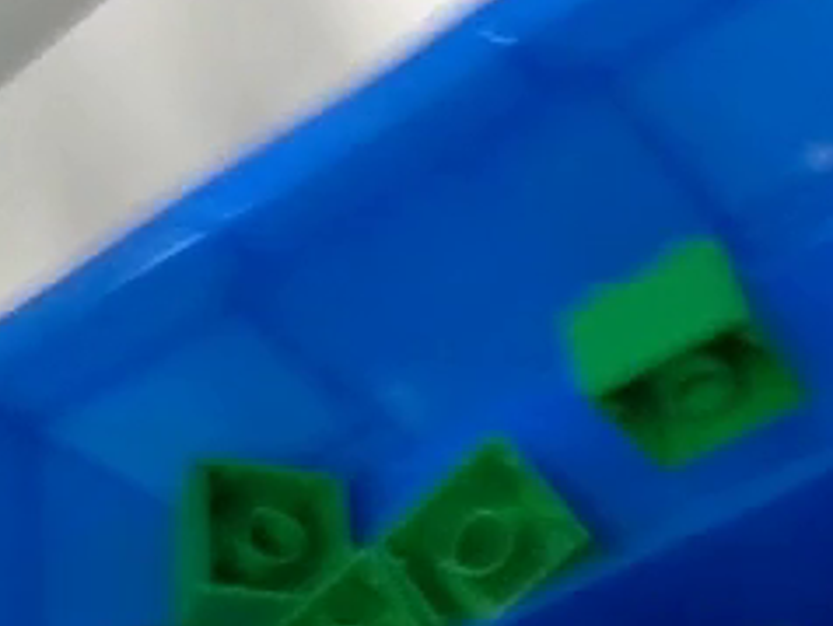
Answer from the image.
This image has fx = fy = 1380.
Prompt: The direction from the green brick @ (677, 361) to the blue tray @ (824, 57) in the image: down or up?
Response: up

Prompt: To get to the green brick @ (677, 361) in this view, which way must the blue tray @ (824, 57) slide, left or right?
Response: left

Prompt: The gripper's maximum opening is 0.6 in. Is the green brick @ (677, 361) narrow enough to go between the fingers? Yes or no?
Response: no

